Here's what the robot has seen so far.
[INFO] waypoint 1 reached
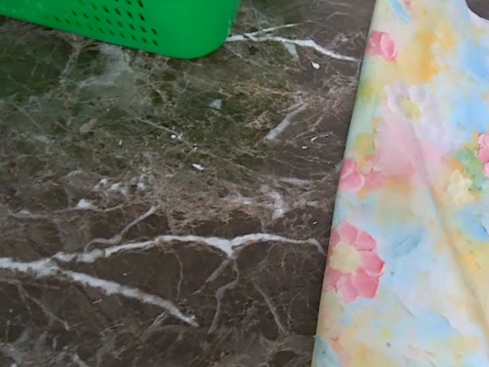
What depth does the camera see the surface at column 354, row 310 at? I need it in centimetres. ~21.0 cm
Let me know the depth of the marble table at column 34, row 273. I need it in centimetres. ~25.6 cm
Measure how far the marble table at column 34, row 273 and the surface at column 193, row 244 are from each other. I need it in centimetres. ~8.6 cm
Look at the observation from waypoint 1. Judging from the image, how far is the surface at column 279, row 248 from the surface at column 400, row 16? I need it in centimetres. ~20.6 cm
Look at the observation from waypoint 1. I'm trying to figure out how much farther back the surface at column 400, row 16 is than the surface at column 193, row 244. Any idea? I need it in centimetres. ~5.8 cm
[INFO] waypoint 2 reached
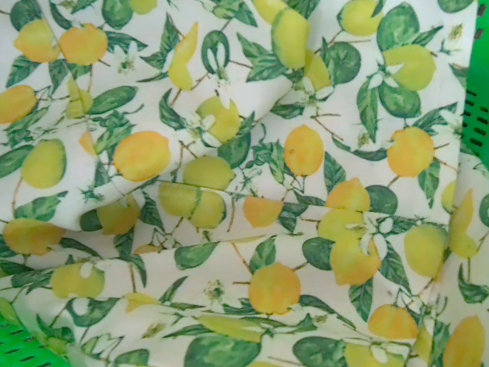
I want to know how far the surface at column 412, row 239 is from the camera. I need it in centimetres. ~16.1 cm
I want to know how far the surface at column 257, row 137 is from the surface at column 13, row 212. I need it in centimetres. ~10.8 cm
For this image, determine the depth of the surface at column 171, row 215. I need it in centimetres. ~21.5 cm
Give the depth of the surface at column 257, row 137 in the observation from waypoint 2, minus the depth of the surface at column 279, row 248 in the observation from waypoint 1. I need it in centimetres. -4.0 cm
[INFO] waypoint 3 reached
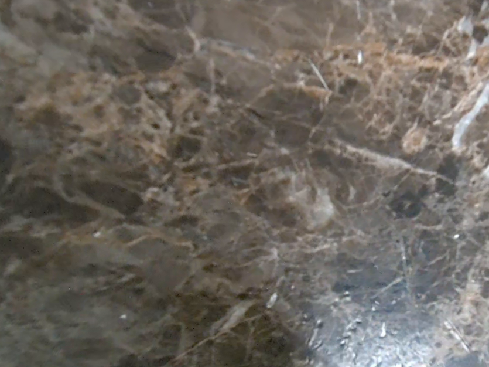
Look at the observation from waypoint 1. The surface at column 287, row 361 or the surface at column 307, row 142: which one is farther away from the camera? the surface at column 307, row 142
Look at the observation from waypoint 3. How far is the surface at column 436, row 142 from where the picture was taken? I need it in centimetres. ~11.5 cm
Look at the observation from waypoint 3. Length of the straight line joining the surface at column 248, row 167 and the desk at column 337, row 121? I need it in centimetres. ~2.8 cm
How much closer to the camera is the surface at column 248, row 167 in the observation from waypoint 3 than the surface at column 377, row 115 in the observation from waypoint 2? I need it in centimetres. 7.4 cm
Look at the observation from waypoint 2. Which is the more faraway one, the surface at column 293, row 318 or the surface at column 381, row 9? the surface at column 381, row 9
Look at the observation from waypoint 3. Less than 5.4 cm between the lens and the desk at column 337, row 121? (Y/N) N
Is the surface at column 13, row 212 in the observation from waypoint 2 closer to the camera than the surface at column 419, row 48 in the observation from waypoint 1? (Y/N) Y
